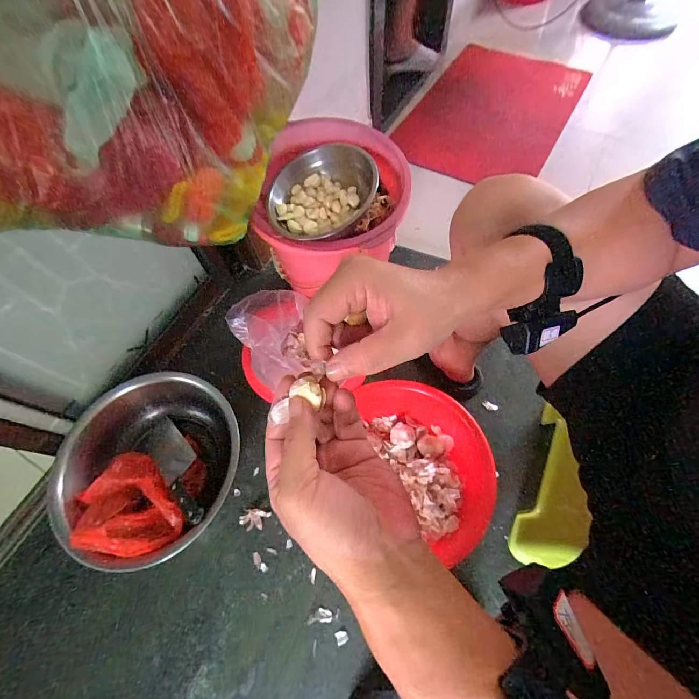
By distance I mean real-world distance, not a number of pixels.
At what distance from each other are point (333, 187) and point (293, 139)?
211 mm

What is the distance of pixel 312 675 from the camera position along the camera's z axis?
24.22 inches

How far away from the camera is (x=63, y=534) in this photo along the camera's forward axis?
657 mm

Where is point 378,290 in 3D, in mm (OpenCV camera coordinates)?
(19, -40, 228)

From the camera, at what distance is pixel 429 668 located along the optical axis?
17.7 centimetres

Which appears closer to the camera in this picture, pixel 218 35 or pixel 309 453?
pixel 309 453

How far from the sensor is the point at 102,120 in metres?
0.38

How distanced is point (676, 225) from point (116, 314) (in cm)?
91.8

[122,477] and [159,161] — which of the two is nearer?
[159,161]

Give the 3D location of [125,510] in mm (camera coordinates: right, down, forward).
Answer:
(-447, 319, 681)

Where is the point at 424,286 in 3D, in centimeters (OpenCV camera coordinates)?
(5.5, -4.6, 25.0)

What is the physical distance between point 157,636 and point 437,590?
72.6 centimetres

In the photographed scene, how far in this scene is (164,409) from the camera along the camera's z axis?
0.81m

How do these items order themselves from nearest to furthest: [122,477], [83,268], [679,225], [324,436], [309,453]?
[309,453]
[324,436]
[679,225]
[83,268]
[122,477]

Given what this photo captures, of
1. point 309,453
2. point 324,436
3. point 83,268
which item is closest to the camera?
point 309,453

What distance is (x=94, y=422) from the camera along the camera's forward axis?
0.77 meters

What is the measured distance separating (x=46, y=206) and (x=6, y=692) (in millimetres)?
813

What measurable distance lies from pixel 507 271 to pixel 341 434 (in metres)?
0.19

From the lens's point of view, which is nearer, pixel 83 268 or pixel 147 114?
pixel 147 114

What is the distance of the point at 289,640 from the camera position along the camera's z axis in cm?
63.7

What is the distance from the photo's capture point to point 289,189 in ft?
2.35

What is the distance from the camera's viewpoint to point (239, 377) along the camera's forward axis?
1022mm

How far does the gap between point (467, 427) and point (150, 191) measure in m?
0.68
